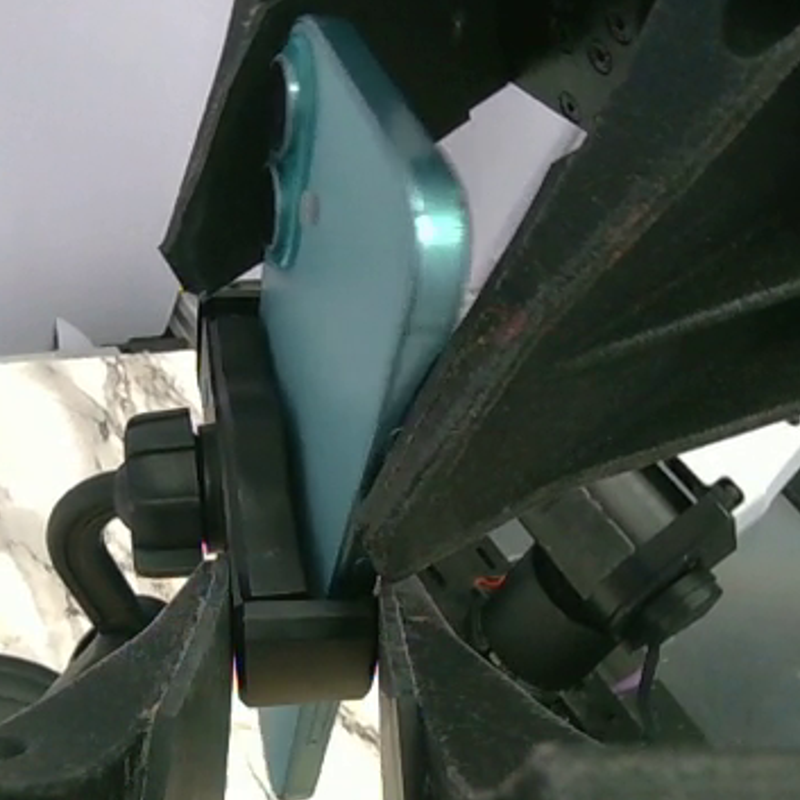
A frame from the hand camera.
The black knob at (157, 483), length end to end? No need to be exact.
3 cm.
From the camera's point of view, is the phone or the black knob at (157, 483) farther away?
The black knob.
